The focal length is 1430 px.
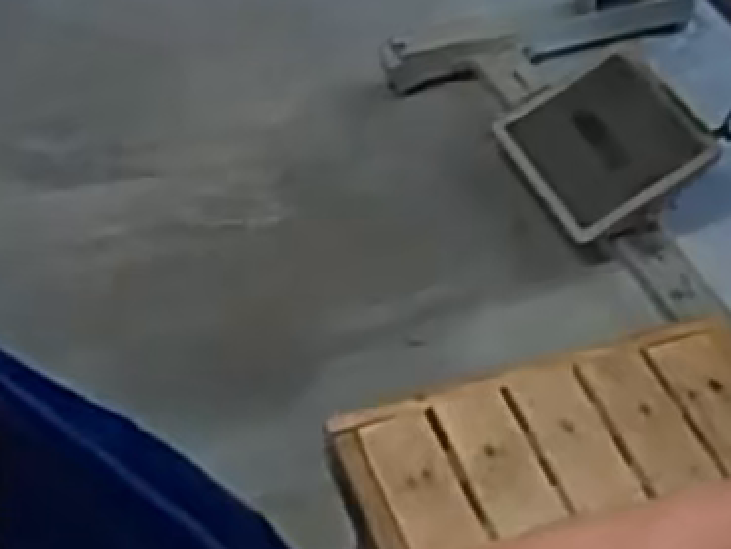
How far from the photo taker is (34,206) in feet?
5.842

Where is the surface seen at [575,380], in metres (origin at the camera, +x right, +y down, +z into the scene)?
(0.142, 0.072, 0.960)

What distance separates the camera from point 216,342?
157.5 centimetres

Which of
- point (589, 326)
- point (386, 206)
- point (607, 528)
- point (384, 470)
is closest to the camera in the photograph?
point (607, 528)

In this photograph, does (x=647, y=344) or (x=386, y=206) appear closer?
(x=647, y=344)

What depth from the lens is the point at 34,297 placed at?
1.613 m

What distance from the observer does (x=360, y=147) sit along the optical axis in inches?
74.29

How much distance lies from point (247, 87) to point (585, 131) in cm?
48.3

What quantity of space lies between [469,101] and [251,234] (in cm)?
40.3

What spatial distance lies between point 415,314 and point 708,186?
394 mm

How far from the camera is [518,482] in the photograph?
0.903 meters

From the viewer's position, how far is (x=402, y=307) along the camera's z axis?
162.6 centimetres

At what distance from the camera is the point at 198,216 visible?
176.0 centimetres

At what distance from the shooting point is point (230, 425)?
1.478 metres

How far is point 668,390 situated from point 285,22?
3.776 feet

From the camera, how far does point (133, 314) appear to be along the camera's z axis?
1.621 metres

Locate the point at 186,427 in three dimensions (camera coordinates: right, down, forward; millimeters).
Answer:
(-178, 154, 1461)

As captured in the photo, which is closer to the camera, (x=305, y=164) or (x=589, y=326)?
(x=589, y=326)

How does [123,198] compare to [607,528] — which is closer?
[607,528]

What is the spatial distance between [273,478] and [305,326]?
0.201m

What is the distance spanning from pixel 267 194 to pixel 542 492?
0.959 meters

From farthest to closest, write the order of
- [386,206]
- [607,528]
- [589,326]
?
[386,206] > [589,326] > [607,528]

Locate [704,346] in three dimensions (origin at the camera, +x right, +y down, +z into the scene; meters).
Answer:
(0.235, 0.050, 0.974)
